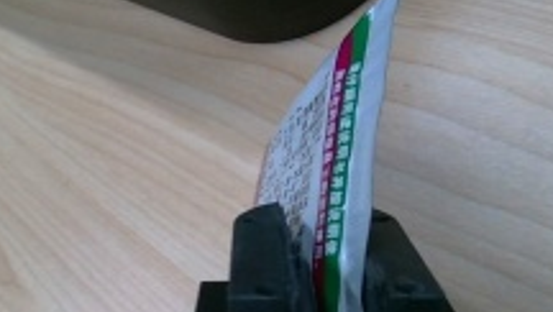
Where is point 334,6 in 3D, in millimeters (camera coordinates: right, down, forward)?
(18, -46, 177)

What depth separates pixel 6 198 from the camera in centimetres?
20.3

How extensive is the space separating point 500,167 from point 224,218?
0.259ft

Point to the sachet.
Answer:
(336, 144)

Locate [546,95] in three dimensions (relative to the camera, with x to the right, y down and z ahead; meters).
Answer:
(0.072, -0.016, 0.151)

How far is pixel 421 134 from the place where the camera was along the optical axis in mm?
158

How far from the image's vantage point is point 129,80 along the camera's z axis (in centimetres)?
20.6

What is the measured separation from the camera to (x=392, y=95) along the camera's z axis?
0.17 metres

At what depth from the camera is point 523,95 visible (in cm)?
15.3

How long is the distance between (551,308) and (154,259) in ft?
0.36

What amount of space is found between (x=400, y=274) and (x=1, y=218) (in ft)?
0.56

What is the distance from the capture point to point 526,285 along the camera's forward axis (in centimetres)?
13.2

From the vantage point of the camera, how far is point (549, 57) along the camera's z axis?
0.15m

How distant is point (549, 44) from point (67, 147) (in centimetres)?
16.0

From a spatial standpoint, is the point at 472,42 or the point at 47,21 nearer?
the point at 472,42

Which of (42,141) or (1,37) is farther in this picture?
(1,37)

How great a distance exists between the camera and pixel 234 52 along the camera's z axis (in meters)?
0.19

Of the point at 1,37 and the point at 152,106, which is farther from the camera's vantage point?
the point at 1,37
